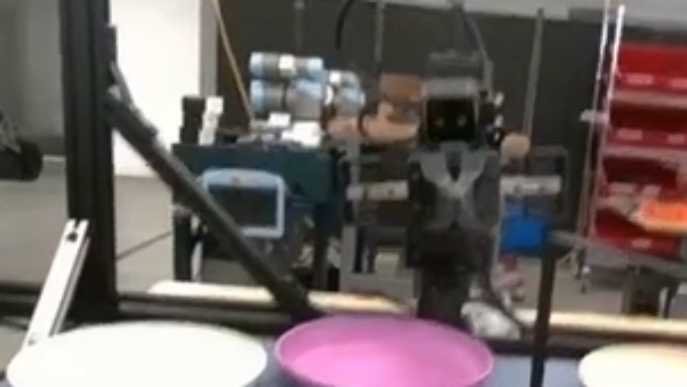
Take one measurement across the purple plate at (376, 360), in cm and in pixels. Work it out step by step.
Real size ≈ 18.9 cm
Edge pixels: (278, 363), (492, 363)
Size in pixels = 492 - 278 = 214 px
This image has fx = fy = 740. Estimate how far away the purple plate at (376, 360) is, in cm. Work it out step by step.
Depth = focal length * real size / size in pixels = 740 * 18.9 / 214 = 65.4 cm
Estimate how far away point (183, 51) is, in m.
4.549
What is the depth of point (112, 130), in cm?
71.2
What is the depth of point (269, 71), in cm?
268.2
